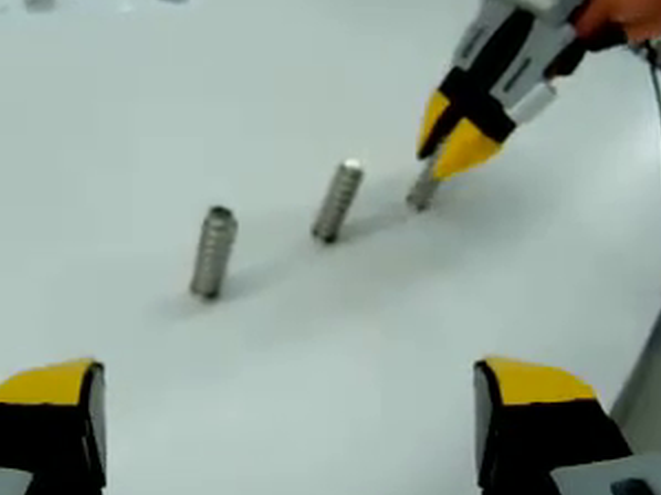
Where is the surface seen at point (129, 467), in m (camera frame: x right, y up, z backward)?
(-0.078, -0.096, -0.168)

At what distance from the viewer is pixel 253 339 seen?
23.0 centimetres

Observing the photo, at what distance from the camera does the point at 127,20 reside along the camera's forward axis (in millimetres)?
412

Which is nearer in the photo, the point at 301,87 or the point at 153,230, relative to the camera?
the point at 153,230

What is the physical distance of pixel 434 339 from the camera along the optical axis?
0.26 meters

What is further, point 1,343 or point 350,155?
point 350,155

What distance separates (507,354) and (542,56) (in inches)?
7.00

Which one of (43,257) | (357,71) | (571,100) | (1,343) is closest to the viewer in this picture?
(1,343)

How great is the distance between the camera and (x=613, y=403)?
0.859 feet

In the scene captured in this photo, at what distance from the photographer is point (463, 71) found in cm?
29.0

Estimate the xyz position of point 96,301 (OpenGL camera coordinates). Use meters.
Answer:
(-0.114, -0.031, -0.212)

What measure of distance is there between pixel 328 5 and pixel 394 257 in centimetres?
47.1

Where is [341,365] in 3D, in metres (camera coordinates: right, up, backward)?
(0.006, -0.061, -0.235)

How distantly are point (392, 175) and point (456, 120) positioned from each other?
73 mm

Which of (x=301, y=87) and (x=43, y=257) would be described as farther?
(x=301, y=87)

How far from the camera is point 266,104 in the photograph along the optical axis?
0.38 meters

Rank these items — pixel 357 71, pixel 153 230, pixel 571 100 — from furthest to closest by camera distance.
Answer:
pixel 571 100
pixel 357 71
pixel 153 230

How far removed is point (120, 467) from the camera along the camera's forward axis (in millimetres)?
166

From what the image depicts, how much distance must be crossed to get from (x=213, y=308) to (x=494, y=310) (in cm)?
17.5

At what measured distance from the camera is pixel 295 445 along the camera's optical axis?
0.655 feet

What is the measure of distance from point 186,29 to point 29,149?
0.25 meters

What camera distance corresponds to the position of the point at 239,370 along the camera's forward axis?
216 millimetres

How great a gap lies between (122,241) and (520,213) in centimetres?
30.8
